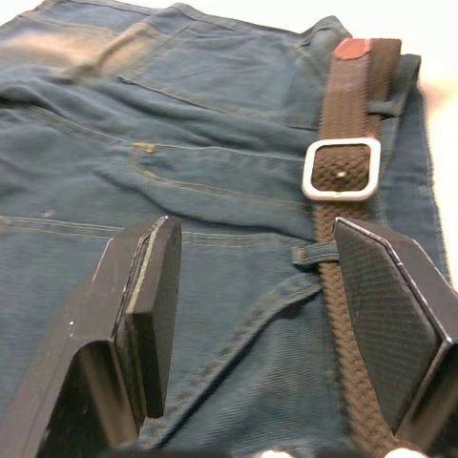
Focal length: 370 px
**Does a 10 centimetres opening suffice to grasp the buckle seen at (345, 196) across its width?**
Yes.

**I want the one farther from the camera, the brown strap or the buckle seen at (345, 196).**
The brown strap.

